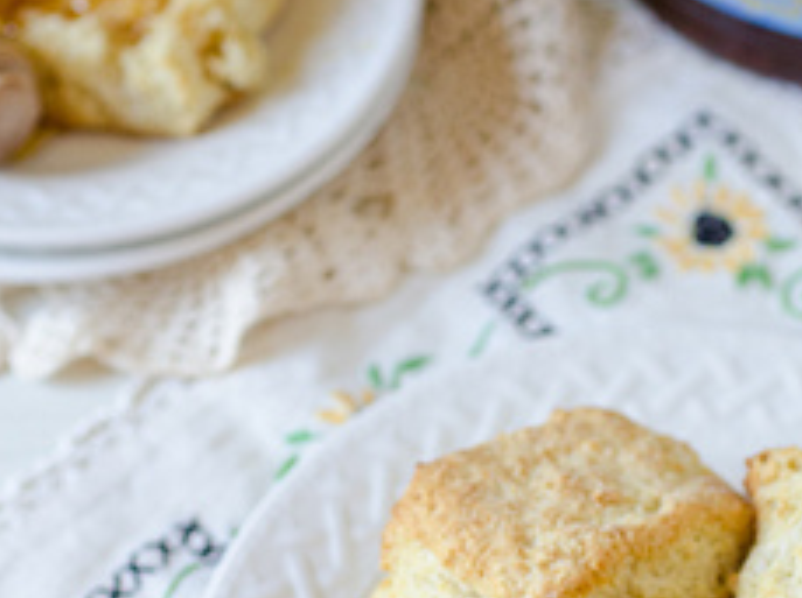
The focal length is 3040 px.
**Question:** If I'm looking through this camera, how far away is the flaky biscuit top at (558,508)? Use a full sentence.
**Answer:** The flaky biscuit top at (558,508) sits 50.8 cm from the camera.

